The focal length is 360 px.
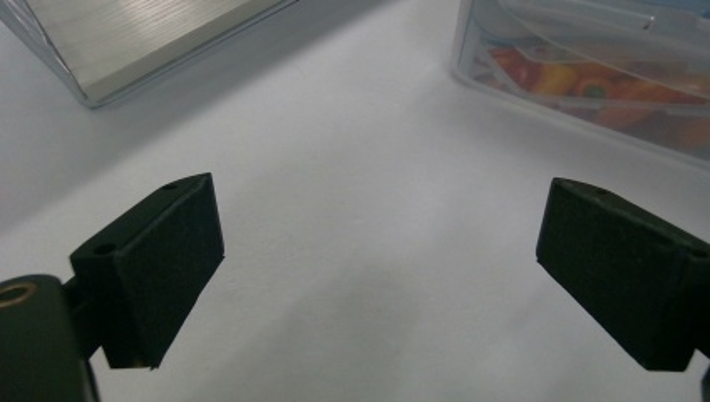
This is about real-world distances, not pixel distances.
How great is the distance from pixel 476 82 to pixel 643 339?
15.3 centimetres

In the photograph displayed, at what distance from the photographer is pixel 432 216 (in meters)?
0.155

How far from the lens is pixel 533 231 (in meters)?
0.149

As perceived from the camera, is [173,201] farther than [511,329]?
No

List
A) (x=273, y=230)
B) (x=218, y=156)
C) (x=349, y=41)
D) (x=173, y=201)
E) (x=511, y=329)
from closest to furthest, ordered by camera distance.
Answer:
(x=173, y=201)
(x=511, y=329)
(x=273, y=230)
(x=218, y=156)
(x=349, y=41)

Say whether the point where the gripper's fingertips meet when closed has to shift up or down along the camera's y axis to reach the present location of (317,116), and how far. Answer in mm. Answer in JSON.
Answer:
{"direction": "up", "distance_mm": 46}

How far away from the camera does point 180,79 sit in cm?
20.7

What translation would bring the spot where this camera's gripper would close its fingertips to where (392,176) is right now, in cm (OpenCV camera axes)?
(0.7, -1.3, 5.5)

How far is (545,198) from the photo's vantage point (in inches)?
6.19

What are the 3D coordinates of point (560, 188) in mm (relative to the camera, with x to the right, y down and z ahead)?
(51, -3, 90)

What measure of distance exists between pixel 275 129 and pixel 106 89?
0.096 m

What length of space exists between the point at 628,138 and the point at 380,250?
5.15 inches

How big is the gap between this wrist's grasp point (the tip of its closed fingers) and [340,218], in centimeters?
4.9

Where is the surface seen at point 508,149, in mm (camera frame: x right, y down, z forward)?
(72, -24, 171)

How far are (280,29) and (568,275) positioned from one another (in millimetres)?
209

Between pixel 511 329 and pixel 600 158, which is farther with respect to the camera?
pixel 600 158

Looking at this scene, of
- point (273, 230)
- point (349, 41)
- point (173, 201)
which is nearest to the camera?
point (173, 201)

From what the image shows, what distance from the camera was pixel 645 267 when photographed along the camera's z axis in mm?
69

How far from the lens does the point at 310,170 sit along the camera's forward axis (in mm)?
171

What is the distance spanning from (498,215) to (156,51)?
197 millimetres

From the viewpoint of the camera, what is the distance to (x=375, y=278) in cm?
14.3

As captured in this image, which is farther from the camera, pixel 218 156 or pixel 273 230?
pixel 218 156

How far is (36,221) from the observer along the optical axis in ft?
0.540

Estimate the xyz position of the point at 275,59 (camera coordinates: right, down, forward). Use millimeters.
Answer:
(-46, -82, 211)

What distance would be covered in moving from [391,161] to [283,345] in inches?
3.62

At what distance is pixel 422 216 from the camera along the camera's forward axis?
0.511ft

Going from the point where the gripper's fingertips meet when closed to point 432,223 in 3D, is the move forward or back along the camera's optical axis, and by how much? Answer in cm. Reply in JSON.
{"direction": "forward", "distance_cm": 4.2}
